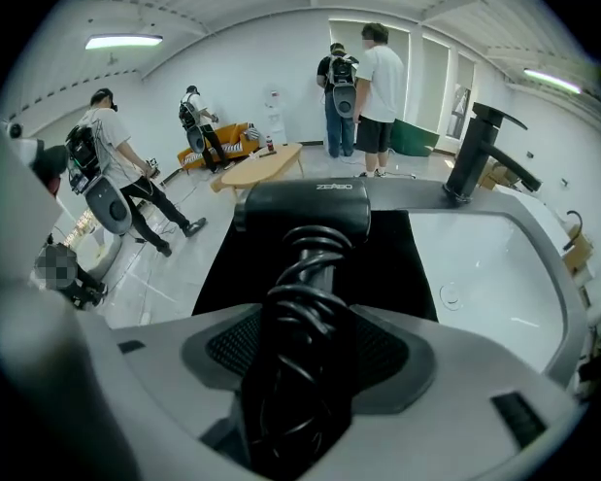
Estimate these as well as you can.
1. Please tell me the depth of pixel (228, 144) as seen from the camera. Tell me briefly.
Around 7.6 ft.
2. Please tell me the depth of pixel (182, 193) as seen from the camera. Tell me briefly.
Around 6.9 ft.
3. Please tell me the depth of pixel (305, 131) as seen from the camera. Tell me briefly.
Around 8.3 ft.
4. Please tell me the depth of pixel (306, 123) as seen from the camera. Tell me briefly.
Around 7.9 ft.
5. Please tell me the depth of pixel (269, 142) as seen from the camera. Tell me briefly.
Around 4.5 ft.
